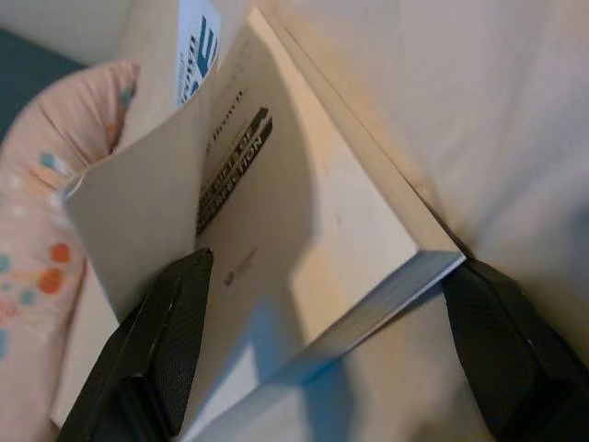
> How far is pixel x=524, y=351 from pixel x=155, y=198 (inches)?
Somewhere around 3.2 in.
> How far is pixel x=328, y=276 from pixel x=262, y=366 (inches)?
Somewhere around 1.4 in.
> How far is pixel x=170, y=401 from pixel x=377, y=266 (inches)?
Somewhere around 2.0 in.
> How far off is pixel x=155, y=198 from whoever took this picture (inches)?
Looks like 3.3 in.
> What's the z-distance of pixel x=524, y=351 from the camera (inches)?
Around 2.7 in.
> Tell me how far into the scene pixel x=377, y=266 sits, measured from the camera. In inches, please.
Depth: 3.2 in.
